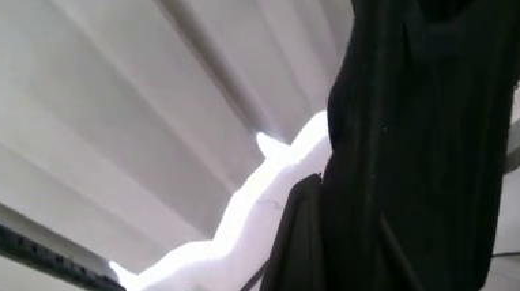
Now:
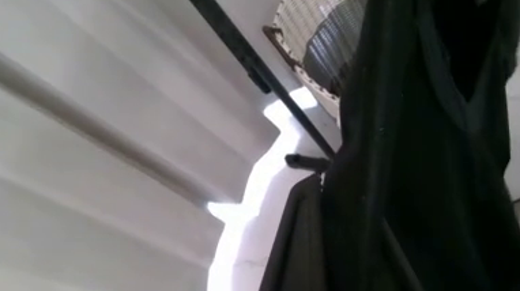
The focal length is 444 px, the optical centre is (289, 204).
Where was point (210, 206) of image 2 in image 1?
[259, 136]
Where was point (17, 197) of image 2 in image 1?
[89, 54]
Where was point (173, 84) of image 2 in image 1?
[273, 2]
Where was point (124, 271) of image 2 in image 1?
[159, 164]
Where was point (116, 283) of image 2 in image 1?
[147, 172]
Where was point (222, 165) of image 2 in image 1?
[285, 100]
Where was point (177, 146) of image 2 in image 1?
[252, 65]
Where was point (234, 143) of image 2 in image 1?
[305, 84]
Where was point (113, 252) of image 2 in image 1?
[156, 142]
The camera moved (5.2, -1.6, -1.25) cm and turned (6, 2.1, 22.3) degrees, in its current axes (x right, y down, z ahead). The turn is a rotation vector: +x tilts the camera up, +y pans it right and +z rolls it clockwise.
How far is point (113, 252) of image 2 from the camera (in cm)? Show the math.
In image 1: (156, 142)
Lens distortion: small
With the camera's turn undone = (156, 142) rotated by (-6, -2.1, -22.3) degrees = (134, 246)
Parallax in x = 134 - 113 = 21 px
Pixels from centre = 134 - 289 = -155 px
Depth = (focal length · move right - pixels from centre · move ahead) / parallax = (444 · 5.2 - (-155) · (-1.25)) / 21 = (2308.8 - 193.75) / 21 = 2115.05 / 21 = 100.7 cm
